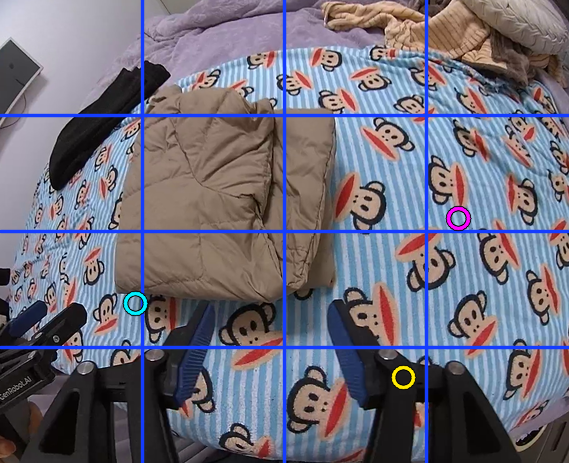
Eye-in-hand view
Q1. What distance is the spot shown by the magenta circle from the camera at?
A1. 28.3 cm

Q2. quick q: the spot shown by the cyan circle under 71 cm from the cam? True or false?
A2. true

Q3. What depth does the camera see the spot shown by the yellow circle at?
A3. 6.6 cm

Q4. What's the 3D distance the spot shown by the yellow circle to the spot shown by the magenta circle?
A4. 30.4 cm

